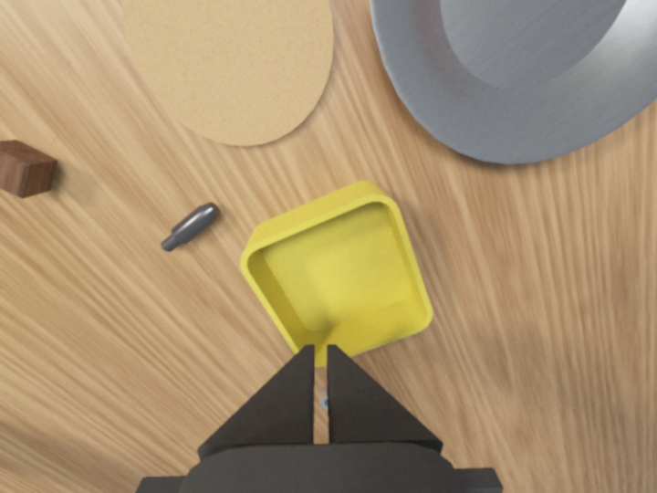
hand lateral shift for the cube: Left: 150mm
horizontal and vertical gripper correction for pixel 204,211: Left: 68mm; up: 51mm
the coaster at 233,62 along-axis offset from the fingertips: 72mm
